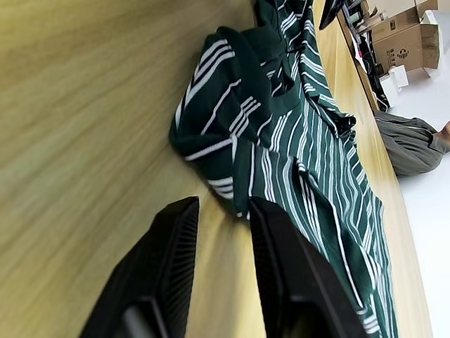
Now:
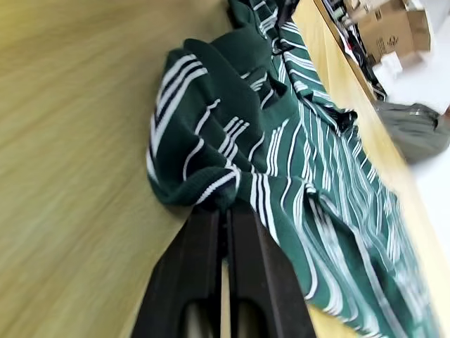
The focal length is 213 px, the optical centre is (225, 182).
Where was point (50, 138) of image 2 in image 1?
[133, 93]
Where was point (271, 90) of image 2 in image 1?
[281, 82]
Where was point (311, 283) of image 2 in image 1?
hidden
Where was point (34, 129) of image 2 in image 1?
[123, 84]
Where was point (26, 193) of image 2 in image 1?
[119, 127]
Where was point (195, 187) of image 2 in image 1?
moved
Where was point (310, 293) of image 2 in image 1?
hidden
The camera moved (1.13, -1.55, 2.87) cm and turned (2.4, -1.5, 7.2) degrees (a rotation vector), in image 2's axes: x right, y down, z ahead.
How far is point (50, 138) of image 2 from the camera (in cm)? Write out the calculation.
Match in image 1: (133, 93)
Lens distortion: small
Corrected for the turn = (133, 93) rotated by (-2.4, 1.5, -7.2) degrees = (131, 116)
Disparity in x = 131 - 50 = 81 px
Pixels from centre = 131 - 225 = -94 px
Depth = (focal length · move right - pixels from centre · move ahead) / disparity = (213 · 1.13 - (-94) · 2.87) / 81 = (240.69 - (-269.78)) / 81 = 510.47 / 81 = 6.3 cm
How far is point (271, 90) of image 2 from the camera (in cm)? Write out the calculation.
Match in image 1: (281, 82)
Lens distortion: small
Corrected for the turn = (281, 82) rotated by (-2.4, 1.5, -7.2) degrees = (274, 86)
Disparity in y = 86 - 90 = -4 px, too small to triangulate
Depth by eye ≈ 17.7 cm
